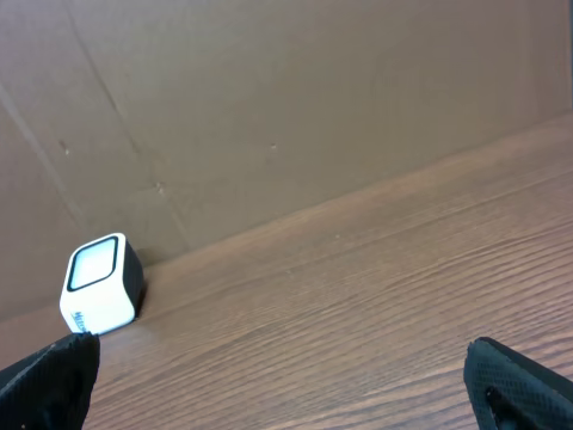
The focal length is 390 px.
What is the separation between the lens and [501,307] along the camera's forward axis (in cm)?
33.0

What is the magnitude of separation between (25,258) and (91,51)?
1.191ft

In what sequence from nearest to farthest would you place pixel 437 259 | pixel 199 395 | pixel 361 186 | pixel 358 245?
pixel 199 395 < pixel 437 259 < pixel 358 245 < pixel 361 186

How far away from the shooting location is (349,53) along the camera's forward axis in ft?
1.87

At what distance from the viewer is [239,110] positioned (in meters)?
0.59

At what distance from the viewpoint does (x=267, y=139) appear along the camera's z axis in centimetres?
60.9

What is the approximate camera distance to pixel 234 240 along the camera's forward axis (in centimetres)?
64.3

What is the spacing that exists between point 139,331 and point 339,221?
1.024ft

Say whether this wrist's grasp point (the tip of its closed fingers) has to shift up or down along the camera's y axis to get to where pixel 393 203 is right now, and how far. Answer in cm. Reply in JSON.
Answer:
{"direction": "up", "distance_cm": 5.1}

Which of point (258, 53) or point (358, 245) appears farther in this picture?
point (258, 53)

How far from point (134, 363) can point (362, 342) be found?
26.3 centimetres

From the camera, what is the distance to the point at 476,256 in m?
0.40

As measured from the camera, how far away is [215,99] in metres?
0.58

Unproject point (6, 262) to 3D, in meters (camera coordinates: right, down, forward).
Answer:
(-0.474, 0.080, 0.645)

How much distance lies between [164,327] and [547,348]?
399 mm

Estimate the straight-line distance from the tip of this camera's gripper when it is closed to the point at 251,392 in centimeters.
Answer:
27.7

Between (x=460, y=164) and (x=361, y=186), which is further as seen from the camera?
(x=361, y=186)

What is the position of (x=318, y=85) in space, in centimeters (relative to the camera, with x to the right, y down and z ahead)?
(4.8, -19.6, 58.5)

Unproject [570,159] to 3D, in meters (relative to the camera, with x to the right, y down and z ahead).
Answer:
(0.369, -0.072, 0.504)

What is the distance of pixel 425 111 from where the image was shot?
2.021 ft

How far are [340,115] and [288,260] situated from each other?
0.25m

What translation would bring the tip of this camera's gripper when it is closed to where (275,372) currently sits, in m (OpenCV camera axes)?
(-0.009, 0.109, 0.259)

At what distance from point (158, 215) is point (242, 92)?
0.24 m

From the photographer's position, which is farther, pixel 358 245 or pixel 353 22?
pixel 353 22

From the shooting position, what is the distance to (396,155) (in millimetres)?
639

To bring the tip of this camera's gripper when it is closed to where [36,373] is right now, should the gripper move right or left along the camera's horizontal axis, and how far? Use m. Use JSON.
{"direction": "left", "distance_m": 0.046}

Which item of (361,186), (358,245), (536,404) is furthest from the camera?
(361,186)
